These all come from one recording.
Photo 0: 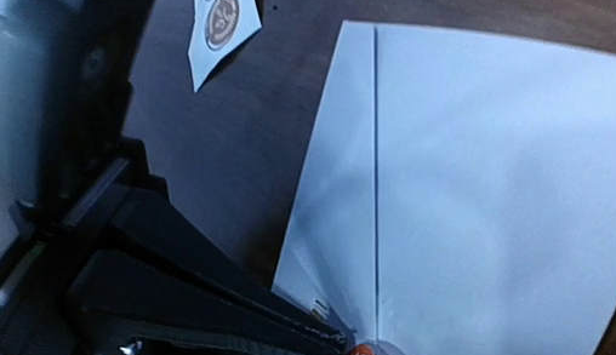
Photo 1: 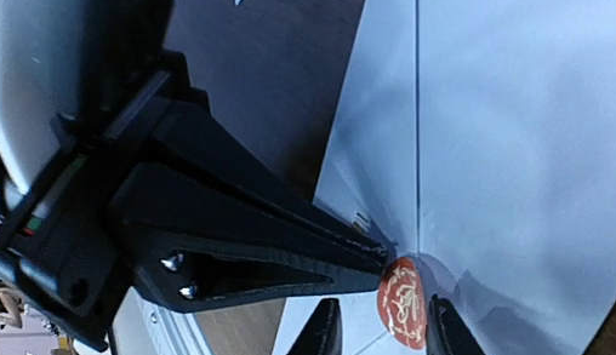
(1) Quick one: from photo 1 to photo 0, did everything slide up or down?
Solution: down
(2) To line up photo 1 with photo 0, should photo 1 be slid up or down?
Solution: down
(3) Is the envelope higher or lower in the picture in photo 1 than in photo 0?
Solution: higher
